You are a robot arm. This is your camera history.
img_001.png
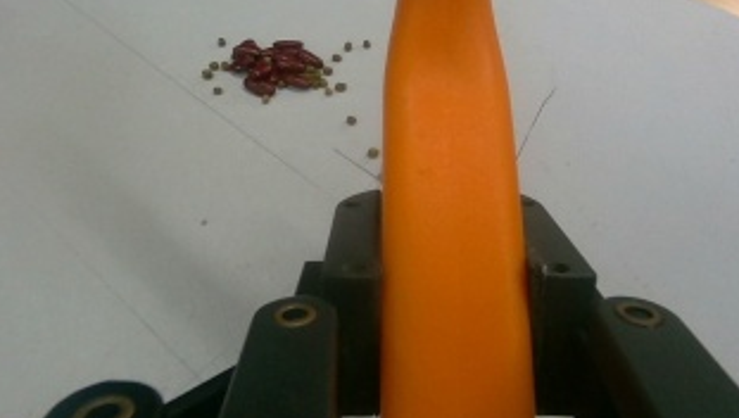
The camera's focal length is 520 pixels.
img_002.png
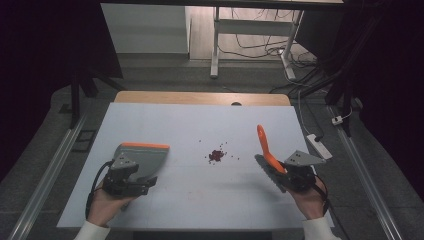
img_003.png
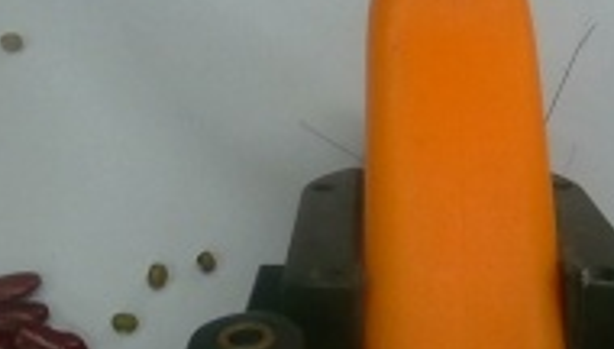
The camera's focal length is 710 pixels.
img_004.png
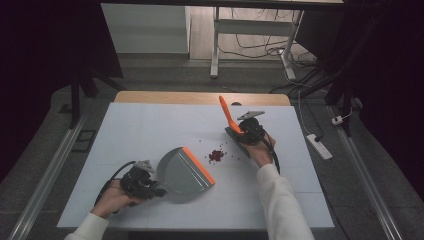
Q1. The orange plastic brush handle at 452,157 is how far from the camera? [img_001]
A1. About 0.090 metres.

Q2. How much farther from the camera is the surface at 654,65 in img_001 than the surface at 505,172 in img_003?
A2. 0.222 metres.

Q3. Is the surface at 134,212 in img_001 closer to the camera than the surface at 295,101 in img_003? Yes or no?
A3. No.

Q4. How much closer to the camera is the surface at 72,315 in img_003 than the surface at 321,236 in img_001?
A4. 0.068 metres.

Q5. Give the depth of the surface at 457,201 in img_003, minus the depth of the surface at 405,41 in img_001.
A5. -0.022 metres.

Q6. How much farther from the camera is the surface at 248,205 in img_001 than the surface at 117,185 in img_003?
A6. 0.061 metres.

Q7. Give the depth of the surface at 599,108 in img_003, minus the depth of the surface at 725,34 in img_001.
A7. -0.151 metres.

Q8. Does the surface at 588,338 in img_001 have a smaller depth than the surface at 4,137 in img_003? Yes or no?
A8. Yes.

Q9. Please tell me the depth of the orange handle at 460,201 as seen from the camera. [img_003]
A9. About 0.085 metres.

